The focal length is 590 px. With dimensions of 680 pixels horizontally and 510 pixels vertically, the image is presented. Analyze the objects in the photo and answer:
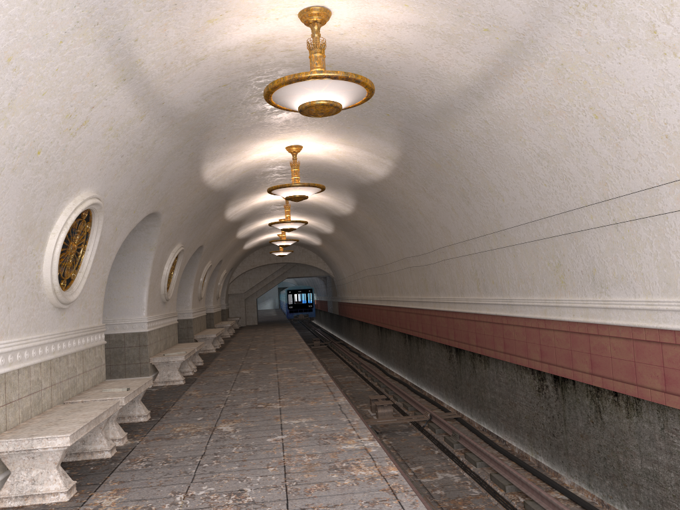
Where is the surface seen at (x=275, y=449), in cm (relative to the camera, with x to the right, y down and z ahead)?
(-61, 186, 563)

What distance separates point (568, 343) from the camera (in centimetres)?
684

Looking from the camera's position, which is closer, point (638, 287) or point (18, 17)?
point (18, 17)

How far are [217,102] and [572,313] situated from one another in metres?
4.78

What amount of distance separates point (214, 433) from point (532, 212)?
4484 mm

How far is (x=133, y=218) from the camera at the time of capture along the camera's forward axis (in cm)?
802

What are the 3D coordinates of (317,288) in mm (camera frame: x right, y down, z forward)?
(-1545, 2329, 40905)

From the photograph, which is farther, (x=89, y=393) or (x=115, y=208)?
(x=115, y=208)

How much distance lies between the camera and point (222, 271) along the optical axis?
2303 cm

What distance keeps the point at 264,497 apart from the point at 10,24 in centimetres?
351

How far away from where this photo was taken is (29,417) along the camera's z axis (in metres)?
5.23

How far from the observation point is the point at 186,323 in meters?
16.3

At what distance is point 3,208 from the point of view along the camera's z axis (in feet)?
14.7

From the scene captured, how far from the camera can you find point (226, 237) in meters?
17.8

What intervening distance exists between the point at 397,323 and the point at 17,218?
40.5ft

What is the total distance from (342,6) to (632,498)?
5549mm

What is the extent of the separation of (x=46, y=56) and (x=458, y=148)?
5.14 metres

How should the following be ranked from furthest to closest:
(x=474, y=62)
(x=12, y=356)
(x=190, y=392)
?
(x=190, y=392)
(x=474, y=62)
(x=12, y=356)

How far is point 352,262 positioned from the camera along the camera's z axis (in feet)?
71.4

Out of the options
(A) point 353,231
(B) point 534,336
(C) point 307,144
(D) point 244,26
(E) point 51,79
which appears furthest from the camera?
(A) point 353,231

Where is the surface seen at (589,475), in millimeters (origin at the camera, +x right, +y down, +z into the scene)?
(2850, 2516, 6731)

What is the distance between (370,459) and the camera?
510 centimetres

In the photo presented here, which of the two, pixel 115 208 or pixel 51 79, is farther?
pixel 115 208
